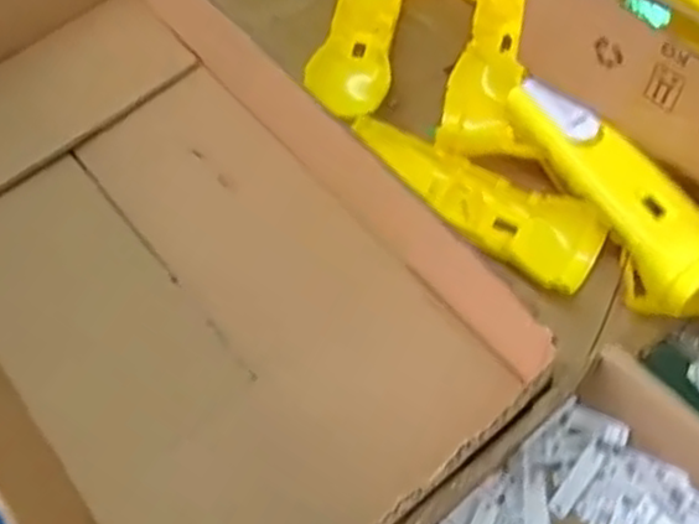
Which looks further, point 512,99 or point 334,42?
point 334,42

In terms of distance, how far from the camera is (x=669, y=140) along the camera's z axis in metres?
0.426

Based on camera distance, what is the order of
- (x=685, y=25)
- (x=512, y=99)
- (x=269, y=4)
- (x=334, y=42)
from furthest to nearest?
(x=269, y=4) → (x=334, y=42) → (x=512, y=99) → (x=685, y=25)

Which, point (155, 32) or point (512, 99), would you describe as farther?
point (155, 32)

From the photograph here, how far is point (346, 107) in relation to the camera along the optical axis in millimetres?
533

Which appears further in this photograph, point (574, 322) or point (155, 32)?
point (155, 32)

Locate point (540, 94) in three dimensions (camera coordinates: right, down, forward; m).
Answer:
(0.108, -0.094, 0.473)

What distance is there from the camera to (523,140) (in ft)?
1.580

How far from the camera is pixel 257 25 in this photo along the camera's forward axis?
0.584 meters

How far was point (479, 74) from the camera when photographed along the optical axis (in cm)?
52.9

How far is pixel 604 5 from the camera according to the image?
16.10 inches

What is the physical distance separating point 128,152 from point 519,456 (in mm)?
296

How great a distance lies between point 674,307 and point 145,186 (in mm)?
308

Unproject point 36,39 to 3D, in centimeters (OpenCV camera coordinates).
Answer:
(-21.8, -15.6, 59.6)

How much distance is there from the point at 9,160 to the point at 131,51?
121 mm

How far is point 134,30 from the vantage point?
599 mm

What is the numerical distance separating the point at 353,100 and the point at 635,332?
219 millimetres

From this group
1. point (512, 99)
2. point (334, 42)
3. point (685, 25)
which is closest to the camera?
point (685, 25)

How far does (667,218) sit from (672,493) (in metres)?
0.133

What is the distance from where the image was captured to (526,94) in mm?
477

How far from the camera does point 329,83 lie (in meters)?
0.530

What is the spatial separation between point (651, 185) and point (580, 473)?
151mm

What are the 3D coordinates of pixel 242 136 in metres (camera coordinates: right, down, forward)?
(-0.066, -0.077, 0.525)
